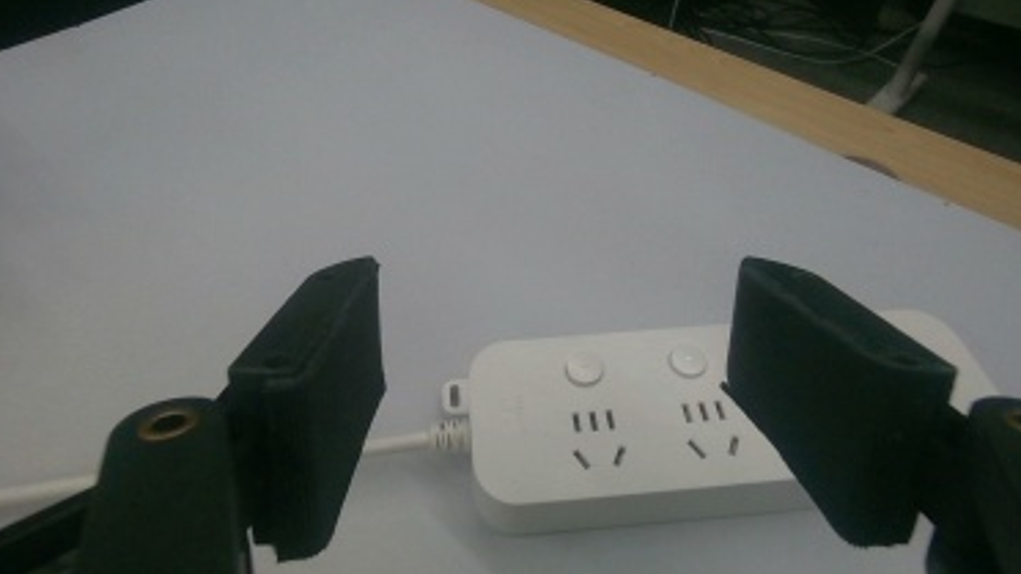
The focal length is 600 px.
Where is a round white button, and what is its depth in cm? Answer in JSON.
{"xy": [583, 366], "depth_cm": 23.5}
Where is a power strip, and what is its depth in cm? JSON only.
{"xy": [613, 438], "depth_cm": 21.6}
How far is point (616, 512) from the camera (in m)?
0.21
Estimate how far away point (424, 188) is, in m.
0.35
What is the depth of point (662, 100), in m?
0.41
